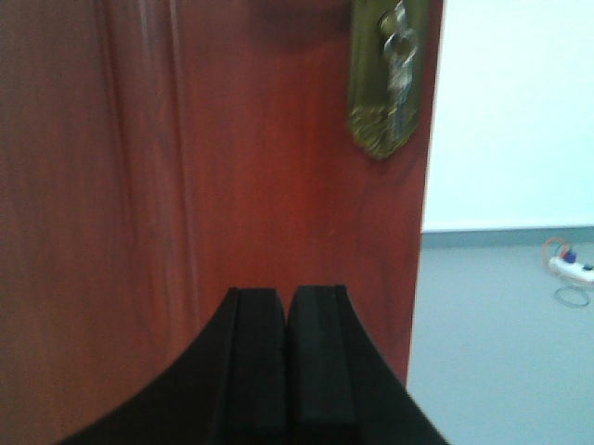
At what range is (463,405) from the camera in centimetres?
141.4

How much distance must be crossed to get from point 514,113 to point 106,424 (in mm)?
2460

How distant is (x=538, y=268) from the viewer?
2.247 meters

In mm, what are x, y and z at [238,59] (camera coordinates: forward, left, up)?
(327, 34, 102)

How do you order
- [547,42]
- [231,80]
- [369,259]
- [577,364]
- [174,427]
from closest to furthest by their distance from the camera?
1. [174,427]
2. [231,80]
3. [369,259]
4. [577,364]
5. [547,42]

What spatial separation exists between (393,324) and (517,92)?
209.5 cm

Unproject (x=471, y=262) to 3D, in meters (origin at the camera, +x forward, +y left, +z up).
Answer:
(2.306, -0.921, -0.295)

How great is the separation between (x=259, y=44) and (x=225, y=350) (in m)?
0.309

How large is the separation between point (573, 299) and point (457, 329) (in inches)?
23.67

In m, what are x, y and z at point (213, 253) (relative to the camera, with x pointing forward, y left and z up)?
(0.429, 0.068, -0.047)

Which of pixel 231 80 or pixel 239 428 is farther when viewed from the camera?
pixel 231 80

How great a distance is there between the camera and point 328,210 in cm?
40.8

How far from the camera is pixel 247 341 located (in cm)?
9.1

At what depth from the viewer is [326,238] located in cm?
41.7

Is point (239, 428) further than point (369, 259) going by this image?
No

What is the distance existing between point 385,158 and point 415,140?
2.8 centimetres

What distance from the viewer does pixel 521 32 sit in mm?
2076

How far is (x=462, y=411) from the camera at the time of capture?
1.392 metres

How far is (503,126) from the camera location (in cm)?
223.1

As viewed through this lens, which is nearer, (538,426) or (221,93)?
(221,93)

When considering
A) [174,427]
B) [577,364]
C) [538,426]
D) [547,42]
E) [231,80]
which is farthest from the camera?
[547,42]

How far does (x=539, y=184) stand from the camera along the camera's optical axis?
7.754 ft

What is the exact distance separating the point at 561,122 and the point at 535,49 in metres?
0.393
